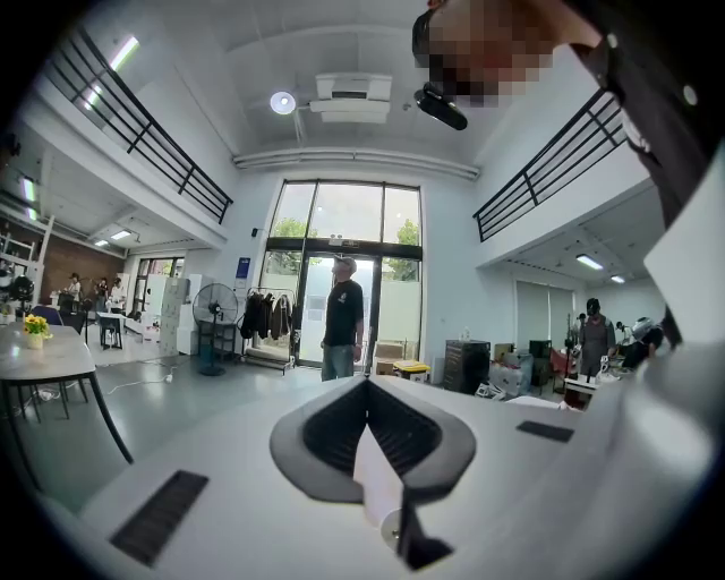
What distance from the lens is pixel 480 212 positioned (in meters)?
3.224

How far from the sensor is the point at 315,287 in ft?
11.472

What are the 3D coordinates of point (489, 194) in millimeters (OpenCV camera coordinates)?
(2832, -2160, 3001)

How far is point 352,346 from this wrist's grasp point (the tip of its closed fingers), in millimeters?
1568

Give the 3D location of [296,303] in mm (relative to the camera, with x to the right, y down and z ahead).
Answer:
(-1360, 258, 3291)

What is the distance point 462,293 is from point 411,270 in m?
1.200

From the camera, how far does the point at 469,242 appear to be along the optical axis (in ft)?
11.268

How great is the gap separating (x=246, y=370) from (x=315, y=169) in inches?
183.76

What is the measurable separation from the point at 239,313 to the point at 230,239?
176.3 cm

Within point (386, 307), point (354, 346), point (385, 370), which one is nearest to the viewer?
point (354, 346)

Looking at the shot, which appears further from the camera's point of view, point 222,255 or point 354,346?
point 222,255

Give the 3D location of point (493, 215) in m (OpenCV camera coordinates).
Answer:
(2.798, -1.612, 2.980)

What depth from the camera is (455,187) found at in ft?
11.954

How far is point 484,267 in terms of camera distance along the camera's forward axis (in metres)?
3.363

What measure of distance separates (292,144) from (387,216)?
3.294 m

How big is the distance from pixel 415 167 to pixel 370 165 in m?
1.067

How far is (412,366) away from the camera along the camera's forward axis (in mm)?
2104

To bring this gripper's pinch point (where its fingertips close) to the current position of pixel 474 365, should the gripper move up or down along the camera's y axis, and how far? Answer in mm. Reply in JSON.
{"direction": "down", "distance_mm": 1107}

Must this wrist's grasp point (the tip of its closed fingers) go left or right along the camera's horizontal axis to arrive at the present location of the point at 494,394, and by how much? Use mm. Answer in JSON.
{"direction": "right", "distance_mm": 1799}

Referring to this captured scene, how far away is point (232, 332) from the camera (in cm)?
290.6

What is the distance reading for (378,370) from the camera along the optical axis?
2.470 metres

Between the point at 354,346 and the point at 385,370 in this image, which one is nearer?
the point at 354,346

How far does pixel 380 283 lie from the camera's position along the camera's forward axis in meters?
3.526

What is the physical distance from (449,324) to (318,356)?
2.727 metres

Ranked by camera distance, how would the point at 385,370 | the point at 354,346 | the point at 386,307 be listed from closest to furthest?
the point at 354,346
the point at 385,370
the point at 386,307

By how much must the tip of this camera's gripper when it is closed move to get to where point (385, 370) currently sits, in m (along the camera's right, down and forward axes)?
(0.326, 1.173, 2.315)
